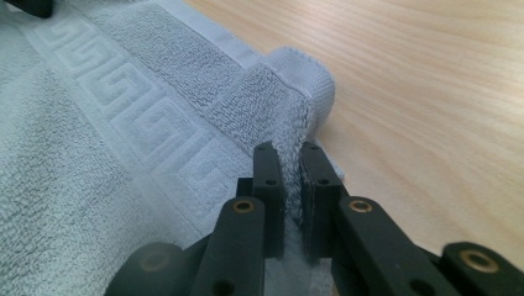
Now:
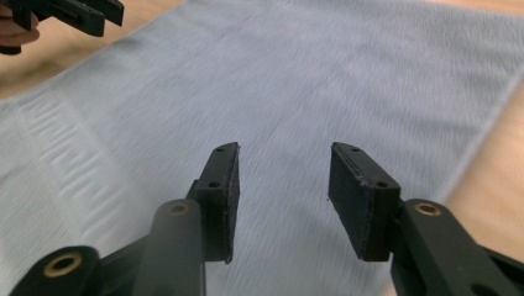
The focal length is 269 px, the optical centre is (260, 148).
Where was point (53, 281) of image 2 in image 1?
on the gripper
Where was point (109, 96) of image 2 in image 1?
out of view
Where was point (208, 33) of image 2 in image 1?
out of view
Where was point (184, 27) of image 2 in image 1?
out of view
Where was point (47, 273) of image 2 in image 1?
on the gripper
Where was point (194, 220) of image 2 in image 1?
on the gripper
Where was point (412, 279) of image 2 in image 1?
on the gripper
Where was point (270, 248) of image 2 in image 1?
out of view
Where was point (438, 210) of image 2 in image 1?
on the gripper
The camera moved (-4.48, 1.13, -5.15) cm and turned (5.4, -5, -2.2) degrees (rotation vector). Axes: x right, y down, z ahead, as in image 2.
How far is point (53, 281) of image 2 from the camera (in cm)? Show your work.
Same point in image 1: it moves with the camera, so can't triangulate
Depth by eye ≈ 5.0 cm
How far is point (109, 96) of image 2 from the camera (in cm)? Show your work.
Same point in image 1: out of view, so can't triangulate
Depth by eye ≈ 27.3 cm
